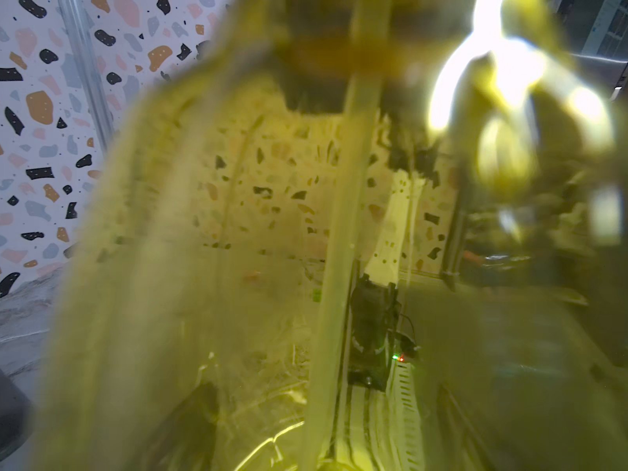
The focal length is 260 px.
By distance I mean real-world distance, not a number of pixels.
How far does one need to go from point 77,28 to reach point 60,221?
0.429m

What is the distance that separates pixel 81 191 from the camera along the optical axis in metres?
0.745

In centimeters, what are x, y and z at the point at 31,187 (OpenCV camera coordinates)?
(-63.0, -10.0, 63.7)

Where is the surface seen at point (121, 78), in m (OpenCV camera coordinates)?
(-0.491, -0.376, 0.727)

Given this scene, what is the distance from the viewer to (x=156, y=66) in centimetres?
70.6

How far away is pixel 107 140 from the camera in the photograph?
776mm

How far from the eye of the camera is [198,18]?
65.5cm

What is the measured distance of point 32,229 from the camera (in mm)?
649

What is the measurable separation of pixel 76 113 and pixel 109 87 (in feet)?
0.331

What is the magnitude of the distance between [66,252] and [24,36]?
44.7 centimetres

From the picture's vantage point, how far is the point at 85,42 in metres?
0.689

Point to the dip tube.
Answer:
(345, 244)

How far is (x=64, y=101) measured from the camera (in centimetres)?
68.0

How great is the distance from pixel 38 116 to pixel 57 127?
39 mm

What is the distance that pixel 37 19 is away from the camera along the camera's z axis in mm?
613
